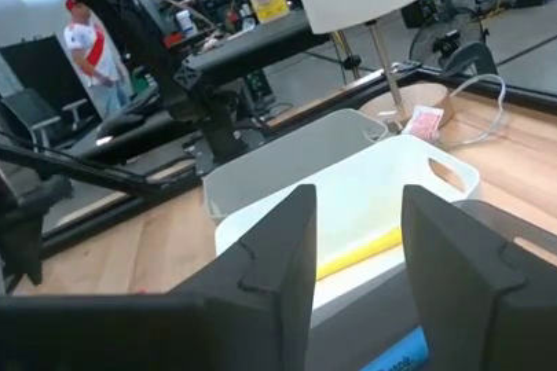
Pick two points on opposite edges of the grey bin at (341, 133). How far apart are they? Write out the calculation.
Real size ≈ 20.5 cm
Edge pixels: (205, 201), (371, 118)
Apparent size = √((371 - 205)² + (201 - 118)²) = 186 px
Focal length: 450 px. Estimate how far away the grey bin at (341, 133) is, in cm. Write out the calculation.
Depth = focal length × real size / apparent size = 450 × 20.5 / 186 = 49.6 cm
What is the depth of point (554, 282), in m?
0.061
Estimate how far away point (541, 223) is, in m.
0.362
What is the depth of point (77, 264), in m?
0.648
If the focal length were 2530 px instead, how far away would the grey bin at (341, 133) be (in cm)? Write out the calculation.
Depth = focal length × real size / apparent size = 2530 × 20.5 / 186 = 278.8 cm
